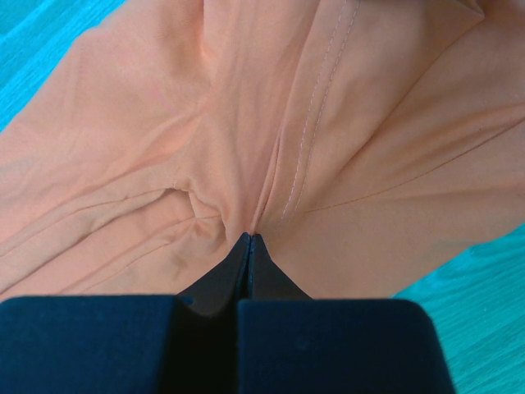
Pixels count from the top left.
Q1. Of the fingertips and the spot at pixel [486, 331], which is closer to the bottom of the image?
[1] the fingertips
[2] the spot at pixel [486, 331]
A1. [2] the spot at pixel [486, 331]

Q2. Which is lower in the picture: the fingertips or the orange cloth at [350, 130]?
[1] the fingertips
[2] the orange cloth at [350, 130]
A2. [1] the fingertips

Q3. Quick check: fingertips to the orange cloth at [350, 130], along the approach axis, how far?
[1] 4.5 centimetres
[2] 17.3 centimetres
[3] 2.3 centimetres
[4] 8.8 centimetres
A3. [1] 4.5 centimetres

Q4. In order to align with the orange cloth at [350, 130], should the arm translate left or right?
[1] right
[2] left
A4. [1] right

